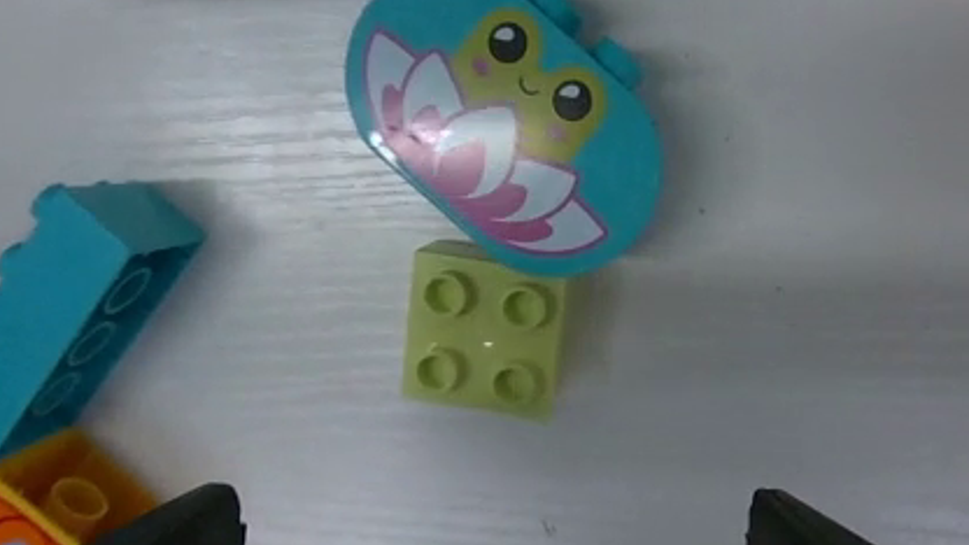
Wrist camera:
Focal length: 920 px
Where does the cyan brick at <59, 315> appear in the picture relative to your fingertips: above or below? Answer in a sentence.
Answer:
The cyan brick at <59, 315> appears above the fingertips in the picture.
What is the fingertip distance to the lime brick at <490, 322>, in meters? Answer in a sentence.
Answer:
The distance from the fingertips to the lime brick at <490, 322> is 0.048 meters.
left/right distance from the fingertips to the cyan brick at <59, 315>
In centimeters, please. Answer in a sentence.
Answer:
Lining my fingers up with the cyan brick at <59, 315> takes a sideways move of 9.0 centimeters left.
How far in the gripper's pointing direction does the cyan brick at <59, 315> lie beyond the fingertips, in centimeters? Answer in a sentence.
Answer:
The forward distance from the fingertips along the tool axis to the cyan brick at <59, 315> is 4.9 centimeters.
